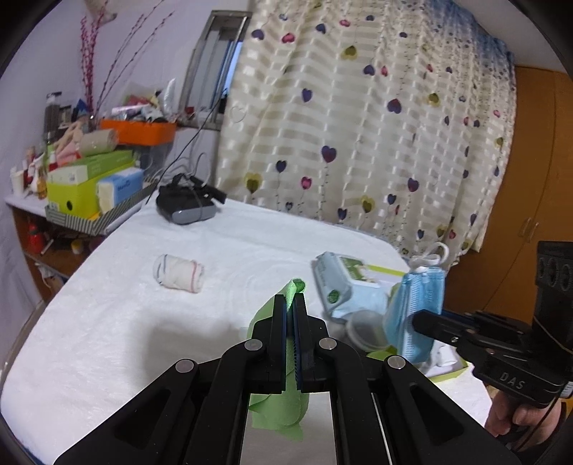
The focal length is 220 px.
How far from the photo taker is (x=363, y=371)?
0.200 ft

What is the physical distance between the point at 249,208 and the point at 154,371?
504mm

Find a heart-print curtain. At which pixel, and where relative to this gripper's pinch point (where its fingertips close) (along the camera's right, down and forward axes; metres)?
(358, 125), offset (0.253, -0.442, 0.530)

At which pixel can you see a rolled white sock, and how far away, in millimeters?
[179, 274], 287 millimeters

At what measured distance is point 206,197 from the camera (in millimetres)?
503

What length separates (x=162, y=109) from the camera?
2.027ft

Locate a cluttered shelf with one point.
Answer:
[90, 193]

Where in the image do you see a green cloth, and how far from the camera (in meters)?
[278,408], 0.103 meters

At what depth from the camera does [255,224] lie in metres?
0.556

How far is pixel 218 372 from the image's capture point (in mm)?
61

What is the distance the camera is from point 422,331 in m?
0.134

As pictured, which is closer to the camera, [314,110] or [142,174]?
[142,174]

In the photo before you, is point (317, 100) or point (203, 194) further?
point (317, 100)

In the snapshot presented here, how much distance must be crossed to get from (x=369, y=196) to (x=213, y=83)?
0.828 metres

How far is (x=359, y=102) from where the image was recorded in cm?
62.5

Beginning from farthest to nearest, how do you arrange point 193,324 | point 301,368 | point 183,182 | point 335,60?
point 335,60 > point 183,182 > point 193,324 > point 301,368

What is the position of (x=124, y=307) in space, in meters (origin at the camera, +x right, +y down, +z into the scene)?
(-0.225, 0.090, 0.238)

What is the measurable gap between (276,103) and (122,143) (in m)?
0.540

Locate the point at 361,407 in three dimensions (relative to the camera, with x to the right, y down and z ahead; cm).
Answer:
(2.1, 4.6, 4.6)

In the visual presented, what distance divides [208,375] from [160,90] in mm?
941

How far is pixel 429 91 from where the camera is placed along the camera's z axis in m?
0.632
